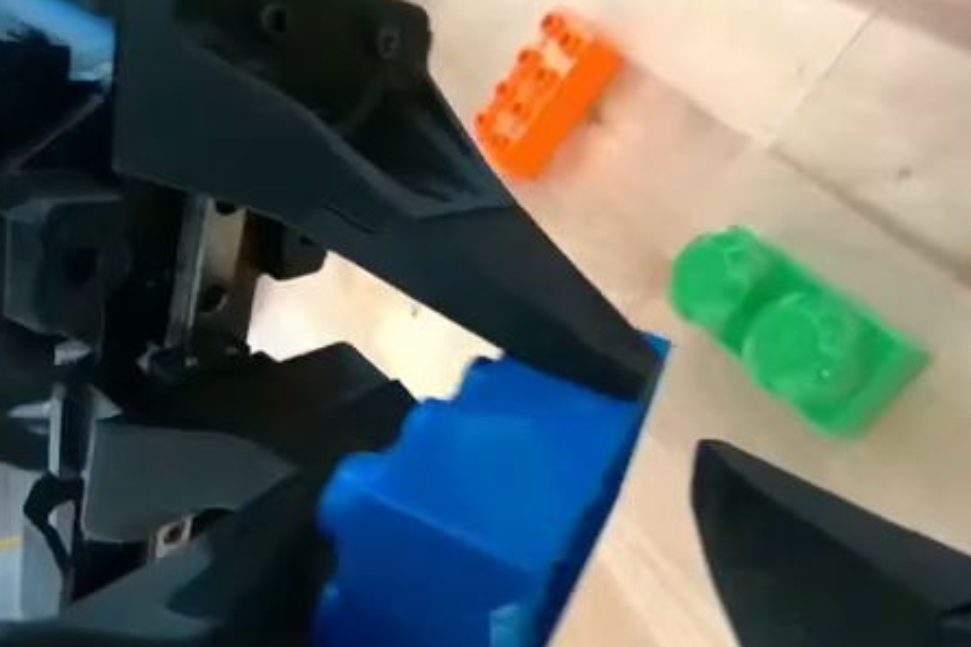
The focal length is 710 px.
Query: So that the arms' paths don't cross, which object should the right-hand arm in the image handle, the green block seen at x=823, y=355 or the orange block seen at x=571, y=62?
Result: the green block
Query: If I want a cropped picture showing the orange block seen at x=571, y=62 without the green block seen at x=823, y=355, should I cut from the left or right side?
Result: right
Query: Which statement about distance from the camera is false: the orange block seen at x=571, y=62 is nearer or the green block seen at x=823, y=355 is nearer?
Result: the orange block is nearer
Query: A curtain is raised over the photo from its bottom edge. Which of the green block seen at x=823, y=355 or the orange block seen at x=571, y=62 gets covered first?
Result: the green block
